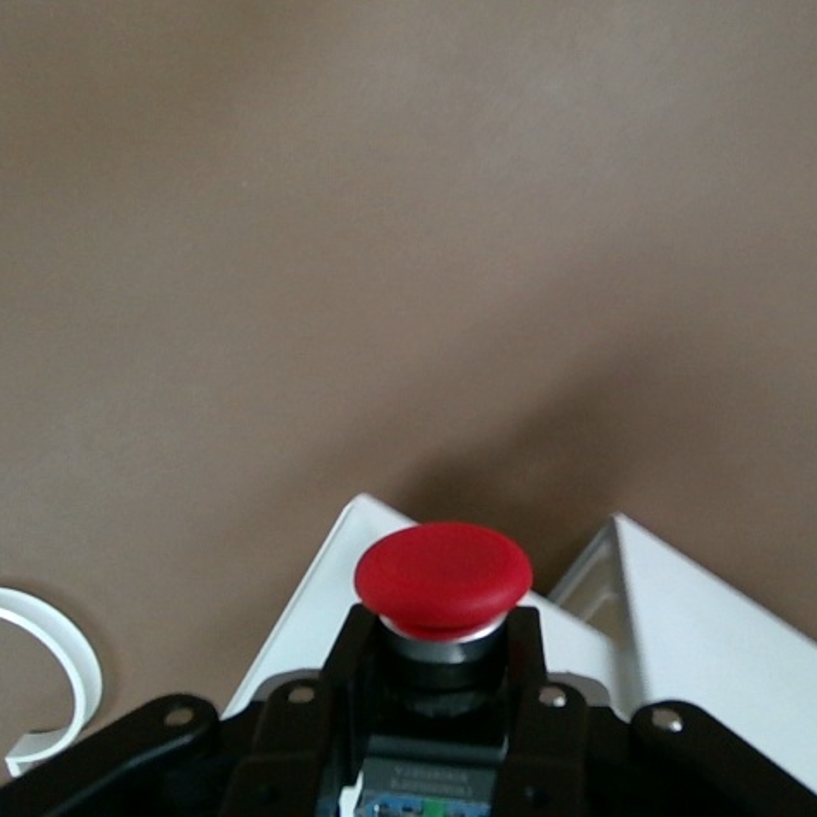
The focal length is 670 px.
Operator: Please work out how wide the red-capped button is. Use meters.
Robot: 0.038 m
